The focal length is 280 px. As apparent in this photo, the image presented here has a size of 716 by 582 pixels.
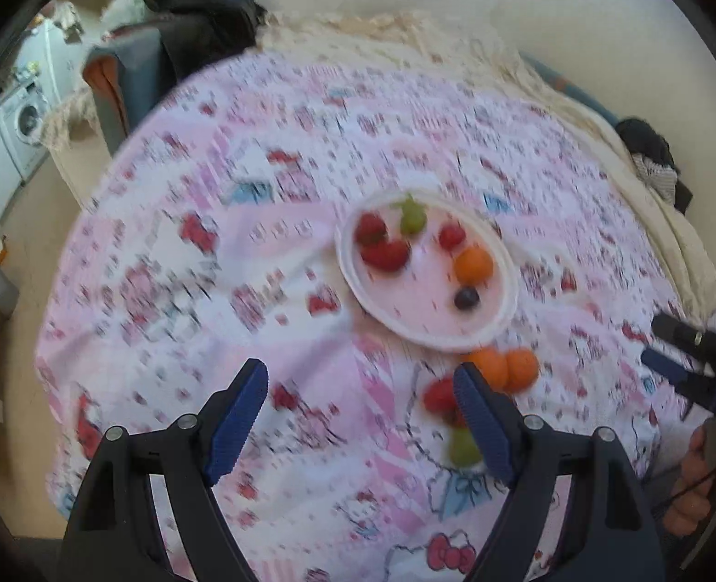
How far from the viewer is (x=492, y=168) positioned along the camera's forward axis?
1.290ft

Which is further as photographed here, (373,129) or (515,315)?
(373,129)

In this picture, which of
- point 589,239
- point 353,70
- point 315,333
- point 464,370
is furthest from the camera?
point 353,70

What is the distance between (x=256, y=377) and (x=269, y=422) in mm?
95

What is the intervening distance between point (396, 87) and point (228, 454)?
0.707 meters

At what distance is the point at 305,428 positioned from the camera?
7.21 inches

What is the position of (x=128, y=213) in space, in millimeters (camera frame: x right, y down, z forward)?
(-239, -80, 214)

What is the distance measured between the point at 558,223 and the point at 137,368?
53.6 centimetres

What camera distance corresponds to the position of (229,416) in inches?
2.99

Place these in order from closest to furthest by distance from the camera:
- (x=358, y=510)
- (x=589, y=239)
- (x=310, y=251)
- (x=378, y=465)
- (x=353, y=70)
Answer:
(x=358, y=510) → (x=378, y=465) → (x=310, y=251) → (x=589, y=239) → (x=353, y=70)

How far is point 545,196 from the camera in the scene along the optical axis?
389mm

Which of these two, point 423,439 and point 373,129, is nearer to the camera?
point 423,439

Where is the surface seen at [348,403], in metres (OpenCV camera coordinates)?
(-0.007, 0.084, 0.199)

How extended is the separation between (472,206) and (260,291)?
0.267 m

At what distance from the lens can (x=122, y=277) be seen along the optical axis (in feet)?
0.643

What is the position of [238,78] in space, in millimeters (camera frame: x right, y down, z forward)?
(-218, -386, 372)

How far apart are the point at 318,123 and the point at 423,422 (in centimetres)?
42.0

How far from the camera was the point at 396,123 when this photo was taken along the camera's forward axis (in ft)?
1.400

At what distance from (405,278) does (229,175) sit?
0.229m

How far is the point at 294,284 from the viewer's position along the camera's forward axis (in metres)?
0.244

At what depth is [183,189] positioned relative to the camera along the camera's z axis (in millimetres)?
244

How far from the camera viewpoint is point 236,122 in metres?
0.330

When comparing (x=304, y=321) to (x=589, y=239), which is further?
(x=589, y=239)
